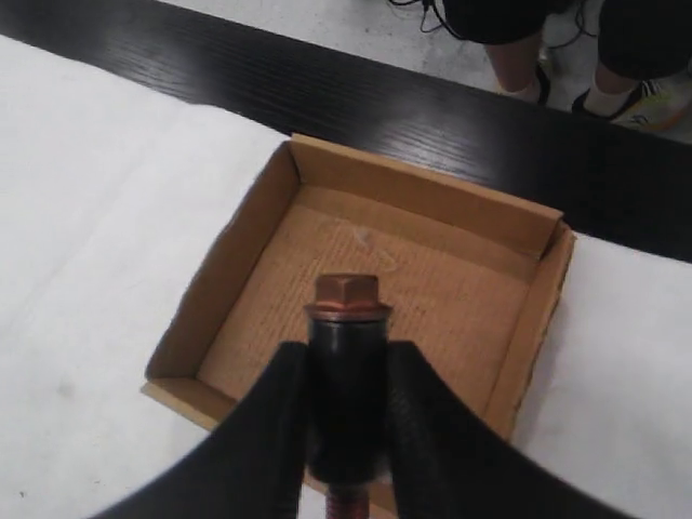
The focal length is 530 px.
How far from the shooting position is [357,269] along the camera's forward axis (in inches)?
11.80

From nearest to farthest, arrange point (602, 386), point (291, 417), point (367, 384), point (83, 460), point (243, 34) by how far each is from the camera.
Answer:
point (291, 417)
point (367, 384)
point (602, 386)
point (83, 460)
point (243, 34)

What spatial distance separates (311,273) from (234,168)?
9.3cm

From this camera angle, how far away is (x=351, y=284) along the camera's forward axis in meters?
0.11

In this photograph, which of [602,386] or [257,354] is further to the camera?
[257,354]

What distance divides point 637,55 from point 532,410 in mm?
686

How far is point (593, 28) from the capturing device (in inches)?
48.04

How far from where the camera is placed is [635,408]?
250mm

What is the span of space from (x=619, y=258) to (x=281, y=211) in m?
0.19

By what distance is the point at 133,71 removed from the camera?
40.0 cm

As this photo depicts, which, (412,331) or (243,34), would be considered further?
(243,34)

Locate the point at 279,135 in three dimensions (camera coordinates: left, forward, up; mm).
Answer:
(43, 348, 66)

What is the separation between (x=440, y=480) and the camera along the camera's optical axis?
2.73 inches

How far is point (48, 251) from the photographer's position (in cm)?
34.3

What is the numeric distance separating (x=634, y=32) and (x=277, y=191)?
0.66 meters

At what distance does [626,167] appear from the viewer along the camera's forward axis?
0.993 ft

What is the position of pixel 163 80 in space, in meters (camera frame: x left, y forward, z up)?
(0.133, 0.391, 0.113)

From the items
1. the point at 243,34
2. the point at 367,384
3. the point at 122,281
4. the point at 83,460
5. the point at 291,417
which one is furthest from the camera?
the point at 243,34

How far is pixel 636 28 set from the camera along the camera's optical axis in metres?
0.72

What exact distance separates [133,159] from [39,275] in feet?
0.31

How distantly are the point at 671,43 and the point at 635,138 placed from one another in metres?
0.53

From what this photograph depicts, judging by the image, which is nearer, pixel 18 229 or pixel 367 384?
pixel 367 384

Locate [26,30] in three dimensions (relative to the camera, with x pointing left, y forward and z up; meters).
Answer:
(0.263, 0.442, 0.169)
